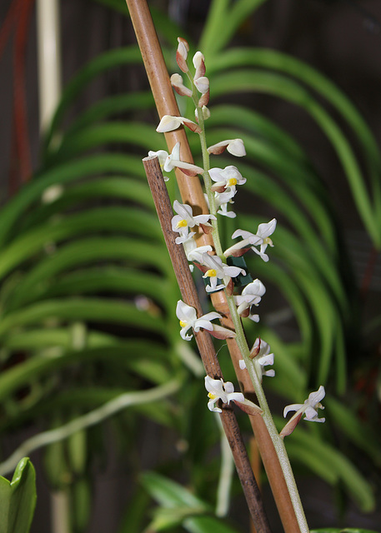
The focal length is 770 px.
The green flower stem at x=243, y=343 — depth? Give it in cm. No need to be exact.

30 cm.

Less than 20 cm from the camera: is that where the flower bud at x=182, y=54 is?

No.

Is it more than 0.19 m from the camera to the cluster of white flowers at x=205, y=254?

Yes.

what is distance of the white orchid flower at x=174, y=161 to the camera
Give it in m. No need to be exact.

0.30 m.

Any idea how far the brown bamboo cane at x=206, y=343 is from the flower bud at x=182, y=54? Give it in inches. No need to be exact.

5 in.

